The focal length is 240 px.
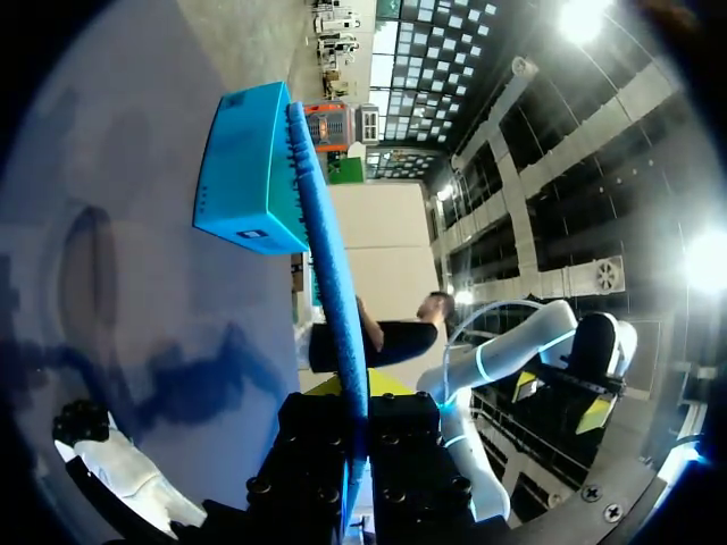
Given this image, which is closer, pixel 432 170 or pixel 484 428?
pixel 484 428

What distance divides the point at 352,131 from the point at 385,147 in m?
7.041

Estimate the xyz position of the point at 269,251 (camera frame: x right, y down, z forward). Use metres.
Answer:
(-0.250, -0.072, 0.620)

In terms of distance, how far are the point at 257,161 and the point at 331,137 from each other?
132.57 inches

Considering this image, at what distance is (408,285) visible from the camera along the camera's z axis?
2.379 m

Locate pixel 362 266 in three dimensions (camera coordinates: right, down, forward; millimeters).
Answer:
(14, -120, 2446)

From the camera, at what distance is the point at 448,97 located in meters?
6.610

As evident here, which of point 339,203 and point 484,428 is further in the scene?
point 484,428

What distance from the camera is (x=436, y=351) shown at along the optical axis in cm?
212.5

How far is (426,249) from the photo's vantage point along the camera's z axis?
8.238ft

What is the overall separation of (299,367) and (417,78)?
8976 mm

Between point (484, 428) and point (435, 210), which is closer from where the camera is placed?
point (484, 428)

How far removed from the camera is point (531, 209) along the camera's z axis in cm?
536.7

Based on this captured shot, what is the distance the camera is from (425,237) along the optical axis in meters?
2.546

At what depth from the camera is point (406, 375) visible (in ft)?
6.763

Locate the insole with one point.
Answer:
(329, 261)

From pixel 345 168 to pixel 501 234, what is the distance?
672.8 cm

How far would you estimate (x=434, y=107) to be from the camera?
715.0 centimetres
